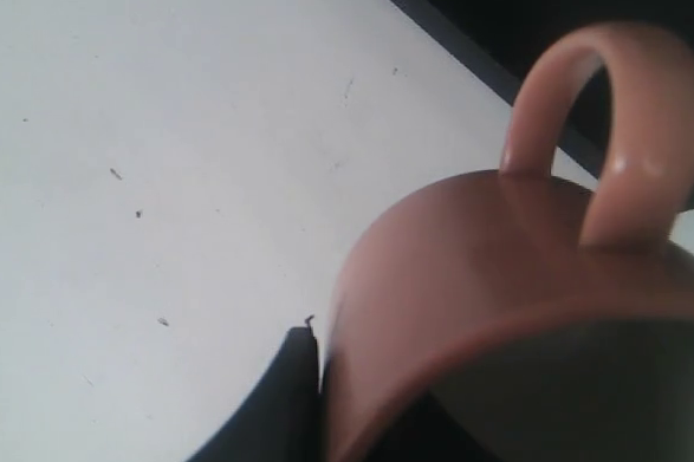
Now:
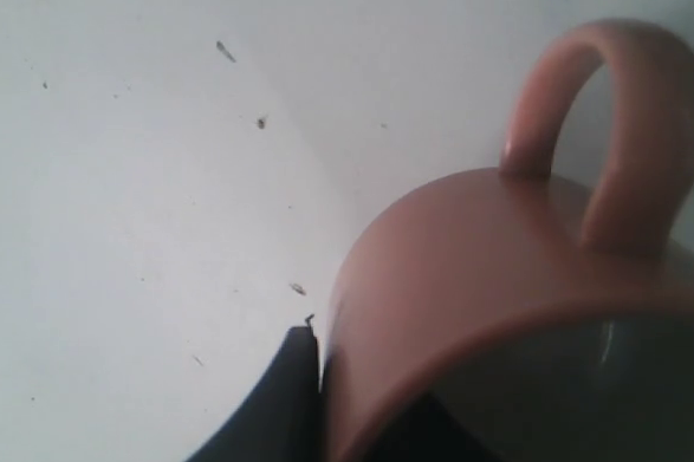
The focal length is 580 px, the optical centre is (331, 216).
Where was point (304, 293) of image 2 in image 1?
[166, 323]
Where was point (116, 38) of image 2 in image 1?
[45, 169]
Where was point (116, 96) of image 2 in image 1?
[42, 203]
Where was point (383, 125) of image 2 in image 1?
[215, 210]
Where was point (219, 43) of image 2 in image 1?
[111, 168]
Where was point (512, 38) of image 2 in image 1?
[287, 156]
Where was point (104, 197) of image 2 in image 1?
[29, 268]
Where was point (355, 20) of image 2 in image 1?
[194, 151]
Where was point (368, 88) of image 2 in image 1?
[204, 188]
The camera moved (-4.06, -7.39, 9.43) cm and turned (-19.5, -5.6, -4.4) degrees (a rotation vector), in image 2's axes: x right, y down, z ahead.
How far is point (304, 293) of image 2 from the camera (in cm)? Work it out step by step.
Same point in image 1: (166, 323)
Lens distortion: small
With the camera's turn undone = (166, 323) rotated by (19.5, 5.6, 4.4) degrees = (226, 113)
Shift in y = 113 - 293 = -180 px
Pixels from centre = 113 - 216 = -103 px
Depth = (focal length × move down - pixels from centre × move ahead) / shift = (580 × (-7.39) - (-103) × 9.43) / (-180) = (-4286.2 - (-971.29)) / (-180) = -3314.91 / (-180) = 18.4 cm
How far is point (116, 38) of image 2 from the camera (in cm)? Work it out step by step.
Same point in image 1: (45, 169)
Lens distortion: small
With the camera's turn undone = (45, 169) rotated by (19.5, 5.6, 4.4) degrees = (102, -59)
Shift in y = -59 - 38 = -97 px
Pixels from centre = -59 - 216 = -275 px
Depth = (focal length × move down - pixels from centre × move ahead) / shift = (580 × (-7.39) - (-275) × 9.43) / (-97) = (-4286.2 - (-2593.25)) / (-97) = -1692.95 / (-97) = 17.5 cm
